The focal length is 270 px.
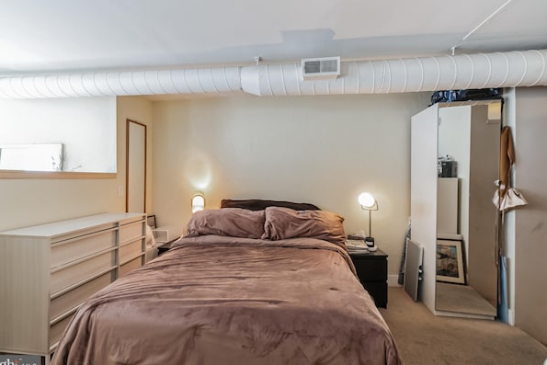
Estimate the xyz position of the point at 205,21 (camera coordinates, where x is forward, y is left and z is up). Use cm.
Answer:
(187, 48, 113)

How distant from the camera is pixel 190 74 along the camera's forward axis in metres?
2.44

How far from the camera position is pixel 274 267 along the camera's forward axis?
80.2 inches

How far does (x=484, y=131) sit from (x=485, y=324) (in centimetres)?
182

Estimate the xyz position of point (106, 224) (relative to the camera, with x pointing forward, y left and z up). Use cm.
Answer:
(236, 148, -37)

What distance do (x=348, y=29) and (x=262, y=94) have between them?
0.89 metres

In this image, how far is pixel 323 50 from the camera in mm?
2295

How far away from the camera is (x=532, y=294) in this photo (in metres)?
2.43

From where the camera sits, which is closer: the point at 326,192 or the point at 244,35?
the point at 244,35

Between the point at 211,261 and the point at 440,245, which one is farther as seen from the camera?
the point at 440,245

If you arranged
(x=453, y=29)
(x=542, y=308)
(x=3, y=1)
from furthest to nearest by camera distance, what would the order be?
1. (x=542, y=308)
2. (x=453, y=29)
3. (x=3, y=1)

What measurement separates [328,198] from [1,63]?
365 centimetres

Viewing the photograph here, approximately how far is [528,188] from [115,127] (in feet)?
13.8

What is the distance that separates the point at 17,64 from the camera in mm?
2552

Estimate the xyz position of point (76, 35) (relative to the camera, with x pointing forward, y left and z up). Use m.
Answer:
(2.03, 1.52, 1.13)

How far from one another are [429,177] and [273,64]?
1.95m

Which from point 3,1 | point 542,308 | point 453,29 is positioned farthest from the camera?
point 542,308

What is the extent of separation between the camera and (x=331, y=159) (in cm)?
338

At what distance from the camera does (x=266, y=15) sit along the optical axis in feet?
5.86

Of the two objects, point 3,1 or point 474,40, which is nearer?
point 3,1

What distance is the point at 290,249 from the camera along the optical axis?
2.51 metres

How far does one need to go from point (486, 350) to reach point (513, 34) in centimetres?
248

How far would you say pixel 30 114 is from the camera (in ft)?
10.1
